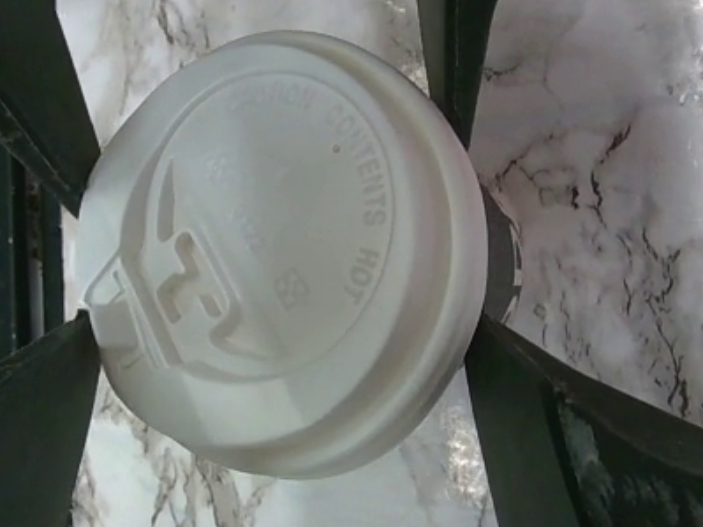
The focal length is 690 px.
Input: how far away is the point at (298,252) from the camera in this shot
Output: 12.6 centimeters
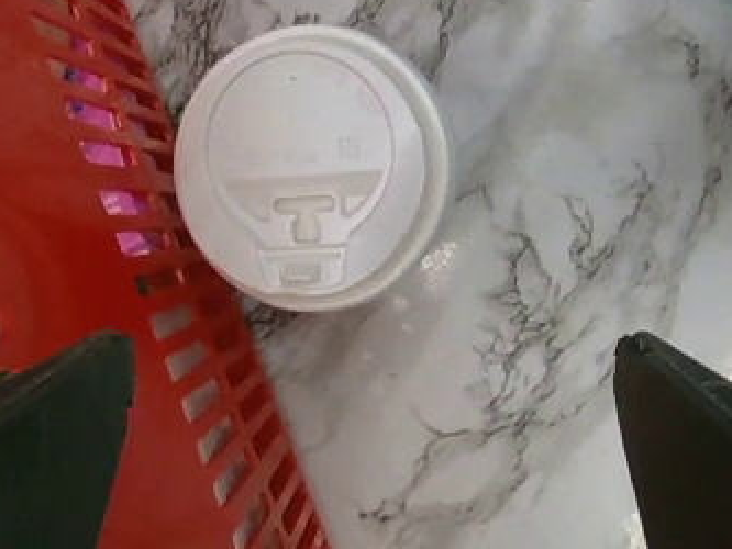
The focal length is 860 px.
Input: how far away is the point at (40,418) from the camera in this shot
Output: 11.5 centimeters
